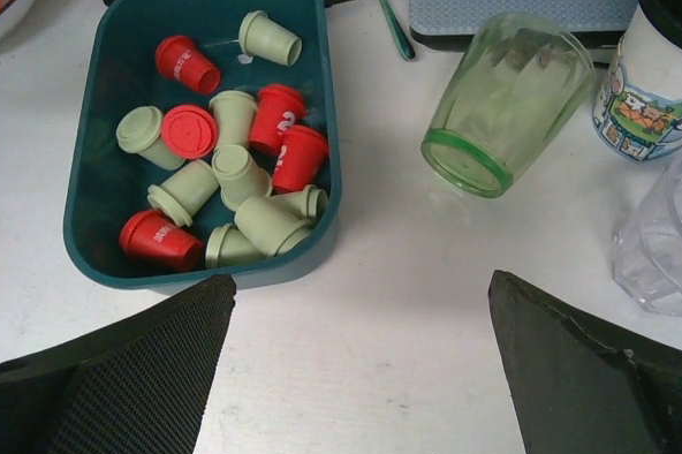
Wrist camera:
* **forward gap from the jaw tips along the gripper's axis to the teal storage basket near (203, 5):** 28 cm
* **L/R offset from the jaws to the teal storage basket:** 12 cm left
